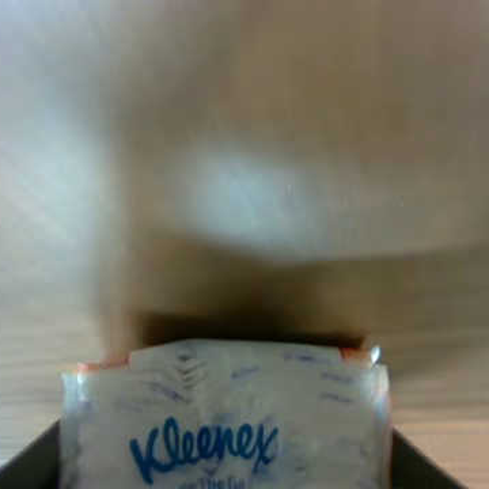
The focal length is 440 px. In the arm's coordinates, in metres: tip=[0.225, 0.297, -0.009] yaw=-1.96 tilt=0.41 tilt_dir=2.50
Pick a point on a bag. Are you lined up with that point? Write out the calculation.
Bag: pixel (204, 413)
Going straight down, the gripper lands at: (226, 389)
Offset right in the image: about -0.001 m
Offset up in the image: about 0.034 m (measured parallel to the ground, though from here the point appears below the landing spot)
Image right, in the arm's axes = (cos(yaw), sin(yaw)) = (cos(-1.96), sin(-1.96)) = (-0.379, -0.925)
Image up, in the arm's axes = (-sin(yaw), cos(yaw)) = (0.925, -0.379)
Move = offset right * image right + offset up * image up = -0.001 * (-0.379, -0.925) + 0.034 * (0.925, -0.379) = (0.032, -0.012) m
New position = tip + move = (0.225, 0.297) + (0.032, -0.012) = (0.257, 0.285) m
Length of the move = sqrt(0.032^2 + (-0.012)^2) = 0.034 m
Lined up (within 0.02 m)? 0.034 >= 0.02, so no
